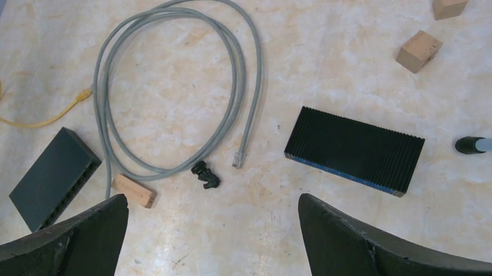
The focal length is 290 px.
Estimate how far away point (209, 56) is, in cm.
46.3
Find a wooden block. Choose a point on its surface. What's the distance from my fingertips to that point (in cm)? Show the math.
Where the fingertips would meet: at (212, 198), depth ~ 14.9 cm
Wooden block: at (419, 50), depth ~ 33.0 cm
Ahead = object depth - fingertip depth = 33.0 - 14.9 = 18.1 cm
Right of the fingertips ~ 23.7 cm
Down from the fingertips ~ -14.8 cm
Total distance = sqrt(ahead**2 + right**2 + down**2) = sqrt(18.1**2 + 23.7**2 + (-14.8)**2) = 33.3 cm
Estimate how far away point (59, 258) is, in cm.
8.3
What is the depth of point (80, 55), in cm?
56.7
